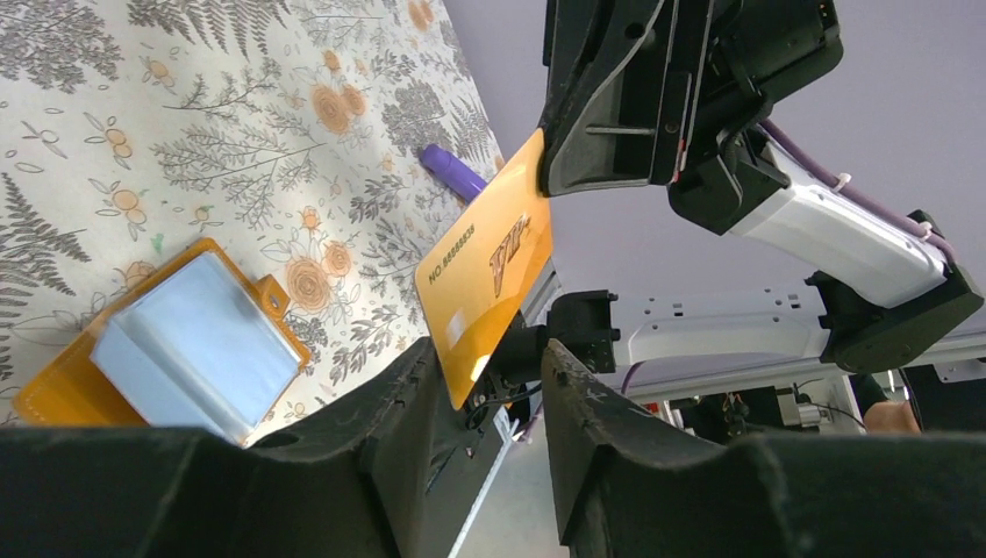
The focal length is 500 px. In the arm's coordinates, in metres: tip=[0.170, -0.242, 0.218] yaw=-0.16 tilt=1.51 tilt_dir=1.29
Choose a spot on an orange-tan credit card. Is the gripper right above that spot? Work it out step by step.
Orange-tan credit card: pixel (477, 272)
Where the gripper would land: (473, 350)
Gap right in the picture ≈ -0.012 m
Gap up in the picture ≈ 0.018 m
Picture right, in the arm's axes = (cos(yaw), sin(yaw)) = (cos(-0.16), sin(-0.16)) = (0.987, -0.159)
Picture up, in the arm's axes = (-sin(yaw), cos(yaw)) = (0.159, 0.987)
Move = gap right × picture right + gap up × picture up = -0.012 × (0.987, -0.159) + 0.018 × (0.159, 0.987) = (-0.009, 0.020) m
Goal = tip + move = (0.170, -0.242) + (-0.009, 0.020) = (0.161, -0.222) m
Length of the move = √((-0.009)² + 0.020²) = 0.022 m
Lined up (within 0.02 m)? 0.022 ≥ 0.02, so no
